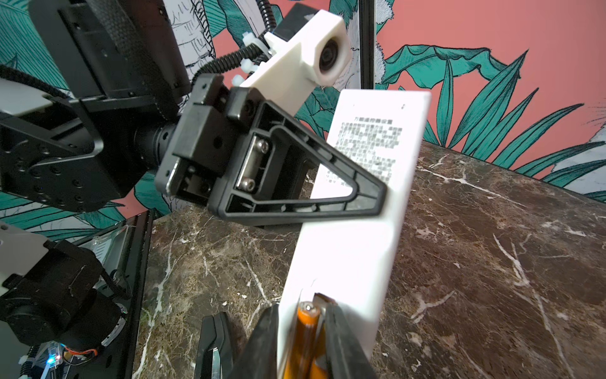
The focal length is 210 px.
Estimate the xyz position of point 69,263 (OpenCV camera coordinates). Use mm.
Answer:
(-286, 78, 263)

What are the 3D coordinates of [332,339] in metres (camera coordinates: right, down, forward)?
(0.011, 0.045, 0.071)

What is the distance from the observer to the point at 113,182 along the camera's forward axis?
16.1 cm

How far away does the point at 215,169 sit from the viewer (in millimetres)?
112

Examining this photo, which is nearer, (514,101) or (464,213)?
(464,213)

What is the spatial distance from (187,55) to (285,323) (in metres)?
0.557

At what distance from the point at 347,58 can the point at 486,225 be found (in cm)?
35.1

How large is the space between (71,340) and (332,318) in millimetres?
389

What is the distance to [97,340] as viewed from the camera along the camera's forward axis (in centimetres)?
29.4

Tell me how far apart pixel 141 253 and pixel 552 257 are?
2.303ft

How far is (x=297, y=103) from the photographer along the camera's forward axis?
165 millimetres

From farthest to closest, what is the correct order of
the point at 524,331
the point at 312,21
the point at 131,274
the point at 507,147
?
the point at 507,147 > the point at 131,274 > the point at 524,331 > the point at 312,21

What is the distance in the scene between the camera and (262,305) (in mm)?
315

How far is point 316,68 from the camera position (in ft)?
0.466

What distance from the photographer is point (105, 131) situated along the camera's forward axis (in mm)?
157

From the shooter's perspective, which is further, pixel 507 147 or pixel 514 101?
pixel 507 147

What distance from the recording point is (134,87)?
139 millimetres
